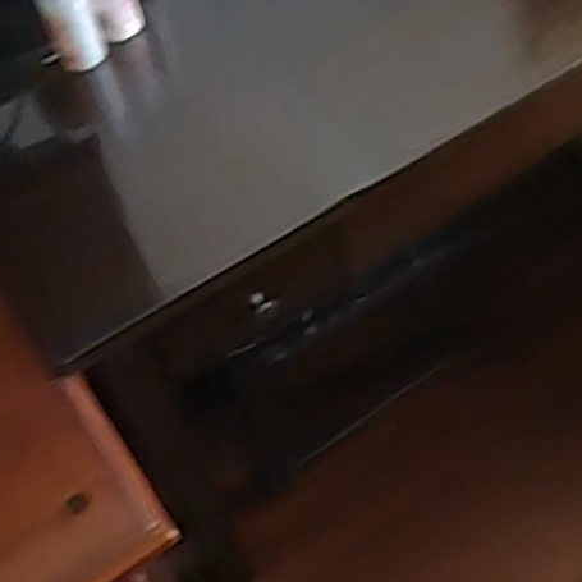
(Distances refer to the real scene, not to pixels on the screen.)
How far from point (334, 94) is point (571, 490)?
73.9 cm

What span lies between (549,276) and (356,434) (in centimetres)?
44.1

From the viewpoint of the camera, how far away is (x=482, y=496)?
140.0cm

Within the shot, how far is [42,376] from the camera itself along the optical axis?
29.85 inches

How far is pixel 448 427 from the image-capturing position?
4.758 feet

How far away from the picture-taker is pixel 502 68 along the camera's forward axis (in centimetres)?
137.7

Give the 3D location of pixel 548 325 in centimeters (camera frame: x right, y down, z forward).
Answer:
(45.8, 6.2, 154.9)

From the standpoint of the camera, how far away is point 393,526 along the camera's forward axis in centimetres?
138.4

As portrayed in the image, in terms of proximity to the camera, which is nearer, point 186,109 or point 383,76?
point 186,109

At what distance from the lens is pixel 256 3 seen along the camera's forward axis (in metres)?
1.101

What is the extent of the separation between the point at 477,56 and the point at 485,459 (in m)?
0.642

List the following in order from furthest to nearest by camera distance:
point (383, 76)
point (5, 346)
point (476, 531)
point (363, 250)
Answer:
point (476, 531) > point (383, 76) > point (363, 250) > point (5, 346)

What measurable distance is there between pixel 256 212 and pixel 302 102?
164 millimetres

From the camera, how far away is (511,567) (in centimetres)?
133.0

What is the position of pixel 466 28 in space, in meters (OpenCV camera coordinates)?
(0.259, -0.387, 1.286)

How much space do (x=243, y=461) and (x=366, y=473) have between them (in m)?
0.195

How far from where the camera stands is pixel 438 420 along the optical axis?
4.775 ft

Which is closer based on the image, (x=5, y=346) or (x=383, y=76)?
(x=5, y=346)

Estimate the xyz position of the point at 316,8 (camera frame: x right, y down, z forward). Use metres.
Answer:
(0.034, -0.367, 1.151)

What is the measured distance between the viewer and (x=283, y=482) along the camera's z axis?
56.16 inches

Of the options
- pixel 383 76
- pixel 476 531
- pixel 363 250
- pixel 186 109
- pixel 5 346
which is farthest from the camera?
pixel 476 531

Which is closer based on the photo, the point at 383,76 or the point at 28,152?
the point at 28,152

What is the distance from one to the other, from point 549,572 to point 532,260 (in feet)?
1.686
